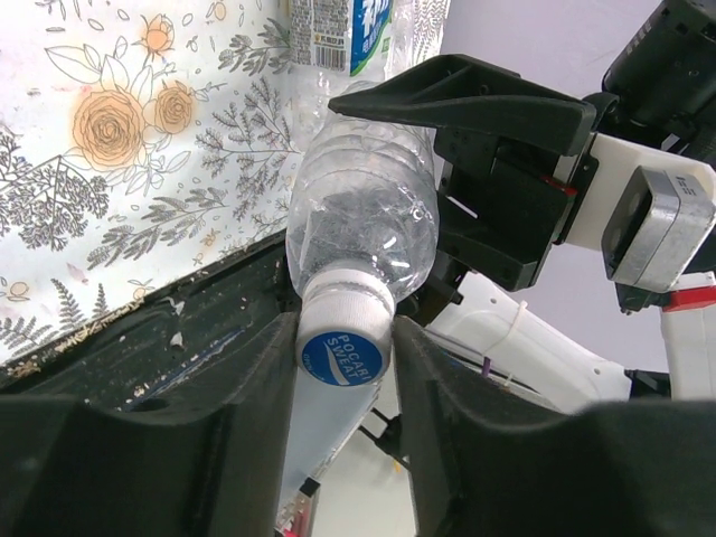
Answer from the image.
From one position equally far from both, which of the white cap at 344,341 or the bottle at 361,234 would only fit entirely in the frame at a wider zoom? the bottle
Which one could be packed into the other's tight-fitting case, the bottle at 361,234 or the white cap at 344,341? the white cap
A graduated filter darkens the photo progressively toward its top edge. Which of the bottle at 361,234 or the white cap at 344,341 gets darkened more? the bottle
